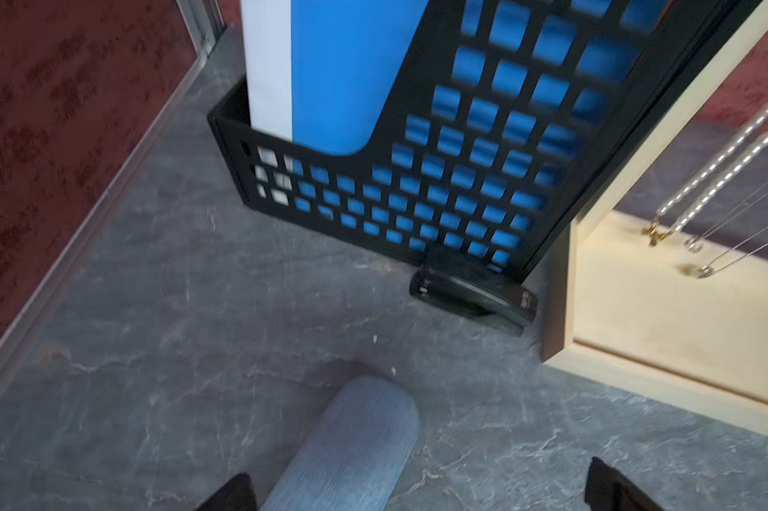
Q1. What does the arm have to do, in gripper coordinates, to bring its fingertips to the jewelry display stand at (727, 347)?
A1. 28.6 centimeters to the right, 10.2 centimeters down, 20.6 centimeters forward

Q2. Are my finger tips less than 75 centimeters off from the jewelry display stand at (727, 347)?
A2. yep

